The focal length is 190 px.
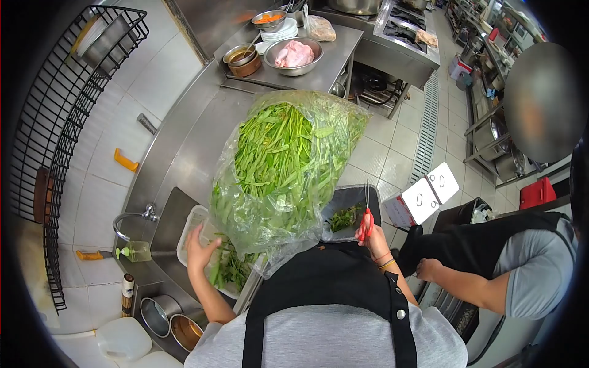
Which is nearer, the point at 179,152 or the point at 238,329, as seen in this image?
the point at 238,329

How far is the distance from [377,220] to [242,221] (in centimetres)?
67.7

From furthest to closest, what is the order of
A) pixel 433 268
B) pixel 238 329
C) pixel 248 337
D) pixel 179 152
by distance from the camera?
1. pixel 179 152
2. pixel 433 268
3. pixel 238 329
4. pixel 248 337

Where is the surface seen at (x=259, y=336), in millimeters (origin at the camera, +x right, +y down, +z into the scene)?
(-48, 189, 174)

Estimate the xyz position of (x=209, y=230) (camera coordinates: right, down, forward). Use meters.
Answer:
(-0.442, 0.230, 0.844)

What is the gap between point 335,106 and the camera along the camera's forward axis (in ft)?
1.721

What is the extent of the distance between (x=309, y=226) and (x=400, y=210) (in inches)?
35.45

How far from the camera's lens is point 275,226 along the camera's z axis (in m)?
0.514

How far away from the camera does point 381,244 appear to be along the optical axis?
0.396 meters

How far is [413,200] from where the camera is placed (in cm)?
101.8

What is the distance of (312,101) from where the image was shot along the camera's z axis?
19.90 inches

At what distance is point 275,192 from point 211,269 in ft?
1.543

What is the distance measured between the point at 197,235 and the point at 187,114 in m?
0.538

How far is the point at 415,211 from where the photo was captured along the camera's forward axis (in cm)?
99.4

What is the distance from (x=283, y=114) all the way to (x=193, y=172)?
0.423m

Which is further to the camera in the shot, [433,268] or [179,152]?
[179,152]

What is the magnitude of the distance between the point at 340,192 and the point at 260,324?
31.52 inches

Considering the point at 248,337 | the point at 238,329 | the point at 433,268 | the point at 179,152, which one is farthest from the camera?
the point at 179,152

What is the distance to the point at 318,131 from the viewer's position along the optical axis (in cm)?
48.3

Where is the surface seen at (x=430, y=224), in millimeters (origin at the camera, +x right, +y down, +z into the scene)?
(1082, 328, 1248)

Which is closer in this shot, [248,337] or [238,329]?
[248,337]

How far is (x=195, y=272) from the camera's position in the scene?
0.352 m

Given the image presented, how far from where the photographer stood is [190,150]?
69.6 cm
